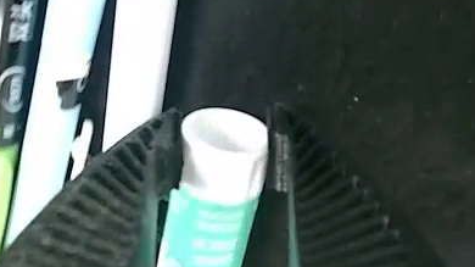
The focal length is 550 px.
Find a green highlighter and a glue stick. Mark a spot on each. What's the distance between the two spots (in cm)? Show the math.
Green highlighter: pixel (6, 62), depth ≈ 11.7 cm
Glue stick: pixel (212, 206), depth ≈ 12.2 cm
Gap across the image ≈ 5.4 cm
Depth gap = 12.2 - 11.7 = 0.5 cm
Total distance = sqrt(gap across the image^2 + depth gap^2) = sqrt(5.4^2 + 0.5^2) = 5.4 cm
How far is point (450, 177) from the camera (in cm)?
13.3
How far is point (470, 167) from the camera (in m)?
0.132
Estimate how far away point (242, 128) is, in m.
0.127
